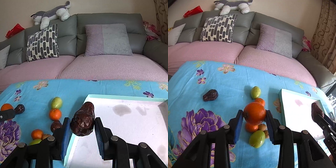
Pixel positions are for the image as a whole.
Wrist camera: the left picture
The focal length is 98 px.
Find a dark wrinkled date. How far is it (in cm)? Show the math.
Location: (83, 119)
Opposite edges: (72, 117), (94, 120)
Span in the image = √((94 − 72)² + (120 − 117)²) = 22 px
Actual span ≈ 2.6 cm
Distance from the camera = focal length × actual span ÷ span in the image = 98 × 2.6 ÷ 22 = 11.6 cm
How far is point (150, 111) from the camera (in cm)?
25.3
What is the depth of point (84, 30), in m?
0.90
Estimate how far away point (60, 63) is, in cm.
75.0
